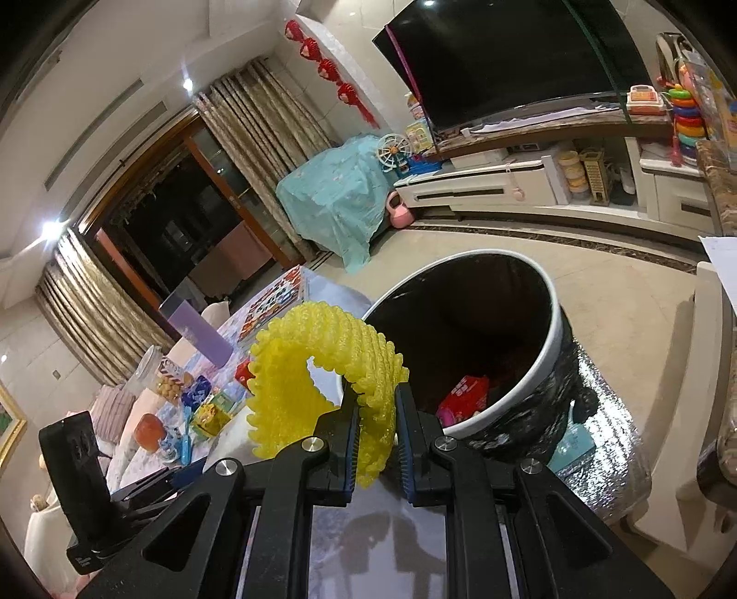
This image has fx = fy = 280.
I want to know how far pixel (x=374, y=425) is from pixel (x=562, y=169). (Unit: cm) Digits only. 118.4
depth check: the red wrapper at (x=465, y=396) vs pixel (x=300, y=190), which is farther pixel (x=300, y=190)
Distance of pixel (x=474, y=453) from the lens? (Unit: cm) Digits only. 7.1
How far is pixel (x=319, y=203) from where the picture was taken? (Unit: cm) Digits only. 188.9
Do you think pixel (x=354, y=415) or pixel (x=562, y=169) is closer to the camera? pixel (x=354, y=415)
